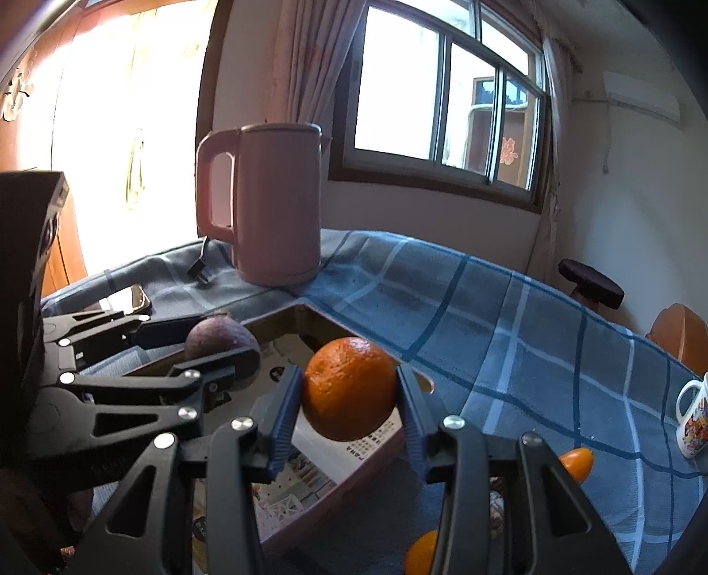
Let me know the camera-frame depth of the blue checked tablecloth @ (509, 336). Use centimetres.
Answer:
28.3 cm
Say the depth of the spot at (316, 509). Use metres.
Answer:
0.098 m
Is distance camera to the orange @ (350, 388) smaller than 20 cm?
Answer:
yes
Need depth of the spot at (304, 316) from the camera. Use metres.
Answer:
0.252 m
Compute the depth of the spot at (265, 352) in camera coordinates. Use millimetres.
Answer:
239 mm
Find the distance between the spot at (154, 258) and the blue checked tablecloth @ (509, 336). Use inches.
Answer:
20.7 in
